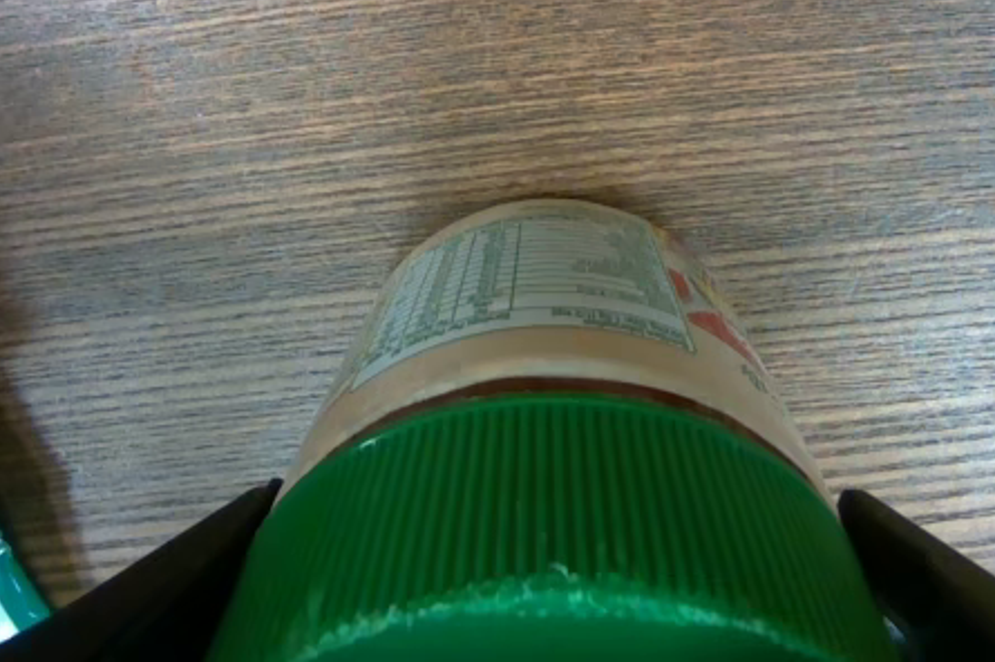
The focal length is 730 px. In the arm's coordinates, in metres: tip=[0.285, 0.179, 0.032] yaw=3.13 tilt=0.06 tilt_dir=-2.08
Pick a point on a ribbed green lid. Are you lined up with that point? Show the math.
Ribbed green lid: pixel (557, 528)
Where the gripper would land: (554, 359)
Gap right in the image ≈ -0.001 m
Gap up in the image ≈ 0.028 m (as if seen from straight overhead; perspective puts the point's pixel below the landing spot)
Image right, in the arm's axes = (cos(yaw), sin(yaw)) = (cos(3.13), sin(3.13)) = (-1.000, 0.012)
Image up, in the arm's axes = (-sin(yaw), cos(yaw)) = (-0.012, -1.000)
Move = gap right * image right + gap up * image up = -0.001 * (-1.000, 0.012) + 0.028 * (-0.012, -1.000) = (0.001, -0.028) m
Target = tip + move = (0.285, 0.179) + (0.001, -0.028) = (0.286, 0.151) m
Length of the move = sqrt(0.001^2 + (-0.028)^2) = 0.028 m
Lined up (within 0.02 m)? 0.028 >= 0.02, so no
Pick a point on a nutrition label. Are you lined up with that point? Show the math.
Nutrition label: pixel (524, 294)
Where the gripper would land: (554, 359)
Gap right in the image ≈ -0.004 m
Gap up in the image ≈ 0.032 m
Image right, in the arm's axes = (cos(yaw), sin(yaw)) = (cos(3.13), sin(3.13)) = (-1.000, 0.012)
Image up, in the arm's axes = (-sin(yaw), cos(yaw)) = (-0.012, -1.000)
Move = gap right * image right + gap up * image up = -0.004 * (-1.000, 0.012) + 0.032 * (-0.012, -1.000) = (0.004, -0.032) m
Target = tip + move = (0.285, 0.179) + (0.004, -0.032) = (0.289, 0.147) m
Length of the move = sqrt(0.004^2 + (-0.032)^2) = 0.032 m
Lined up (within 0.02 m)? 0.032 >= 0.02, so no
